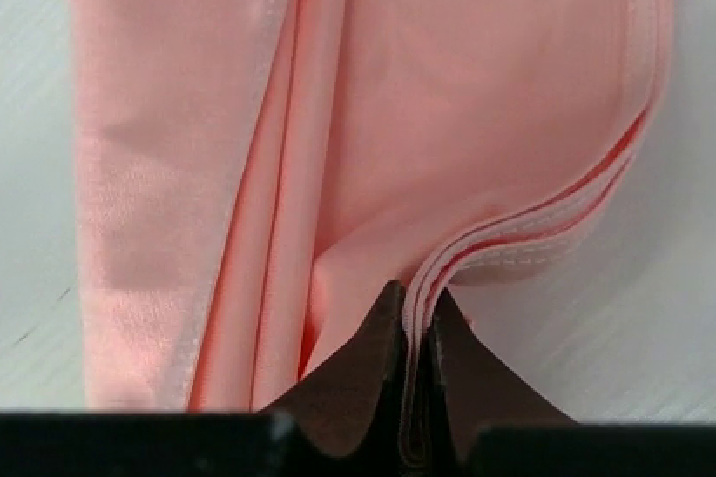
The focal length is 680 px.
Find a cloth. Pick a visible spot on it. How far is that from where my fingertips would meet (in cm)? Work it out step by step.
Where the fingertips would meet: at (413, 303), depth ≈ 14.9 cm
Cloth: at (375, 25), depth ≈ 18.6 cm
Ahead = object depth - fingertip depth = 18.6 - 14.9 = 3.7 cm
Right of the fingertips ≈ -1.1 cm
Down from the fingertips ≈ -7.1 cm
Distance = √(ahead² + right² + down²) = √(3.7² + (-1.1)² + (-7.1)²) = 8.1 cm
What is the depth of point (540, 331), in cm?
18.3
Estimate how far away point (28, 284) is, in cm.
20.5
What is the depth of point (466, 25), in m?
0.183
